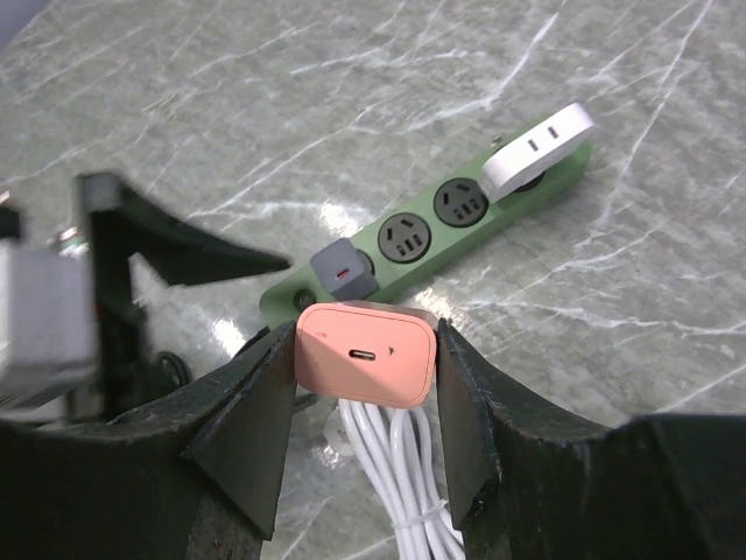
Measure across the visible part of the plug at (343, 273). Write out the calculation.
Physical size ≈ 3.0 cm
Edge pixels: (322, 286), (365, 260)
Apparent size = sqrt((365 - 322)^2 + (286 - 260)^2) = 50 px
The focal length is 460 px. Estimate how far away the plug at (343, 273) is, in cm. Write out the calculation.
Depth = focal length * physical size / apparent size = 460 * 3.0 / 50 = 27.6 cm
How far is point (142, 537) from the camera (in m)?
0.059
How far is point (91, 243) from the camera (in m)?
0.190
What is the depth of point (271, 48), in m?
0.418
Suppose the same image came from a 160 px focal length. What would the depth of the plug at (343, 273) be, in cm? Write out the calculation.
Depth = focal length * physical size / apparent size = 160 * 3.0 / 50 = 9.6 cm
